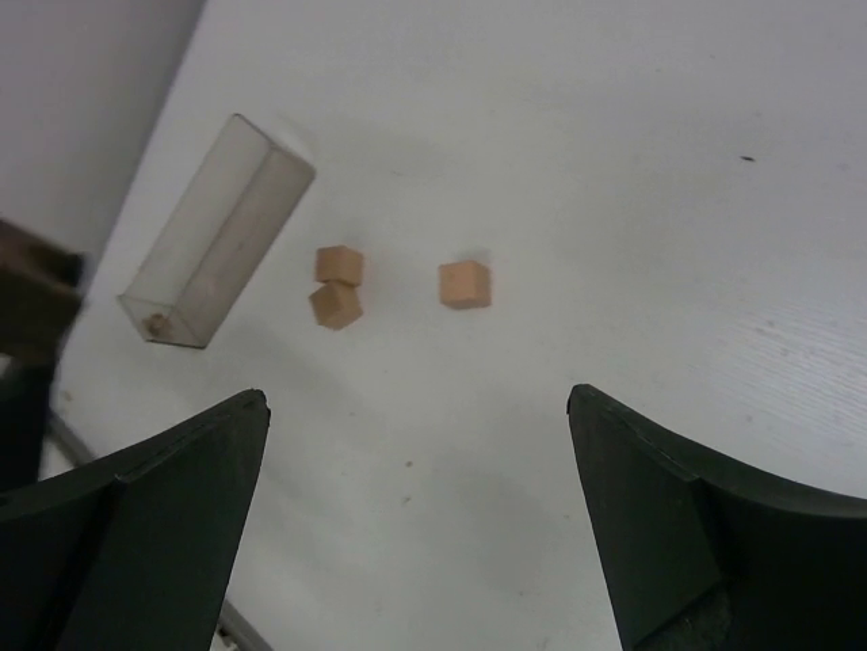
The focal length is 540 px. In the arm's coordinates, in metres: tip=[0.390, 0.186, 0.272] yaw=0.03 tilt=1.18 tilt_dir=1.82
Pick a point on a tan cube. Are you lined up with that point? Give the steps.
Tan cube: at (465, 281)
Going straight down, the gripper lands at: (599, 436)
Error right in the picture ≈ -0.081 m
Error up in the picture ≈ 0.113 m
Picture right, in the arm's axes = (cos(yaw), sin(yaw)) = (cos(0.03), sin(0.03)) = (1.000, 0.030)
Picture up, in the arm's axes = (-sin(yaw), cos(yaw)) = (-0.030, 1.000)
Move = error right × picture right + error up × picture up = -0.081 × (1.000, 0.030) + 0.113 × (-0.030, 1.000) = (-0.084, 0.111) m
Goal = tip + move = (0.390, 0.186) + (-0.084, 0.111) = (0.306, 0.297) m
Length of the move = √((-0.084)² + 0.111²) = 0.139 m
Lined up (within 0.02 m)? 0.139 ≥ 0.02, so no
